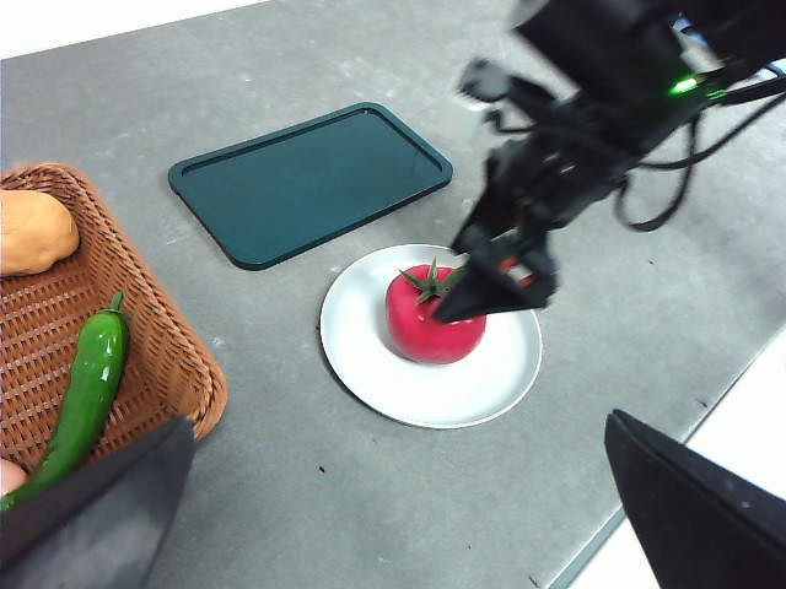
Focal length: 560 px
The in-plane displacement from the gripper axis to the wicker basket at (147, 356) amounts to 18.4 cm to the left and 11.2 cm down.
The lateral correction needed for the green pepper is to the left.
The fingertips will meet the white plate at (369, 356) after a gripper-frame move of 2.9 cm to the left, 13.7 cm down and 30.7 cm forward.
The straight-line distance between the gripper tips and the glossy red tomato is 31.2 cm.
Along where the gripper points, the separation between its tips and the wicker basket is 25.7 cm.
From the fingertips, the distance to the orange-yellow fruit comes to 41.2 cm.
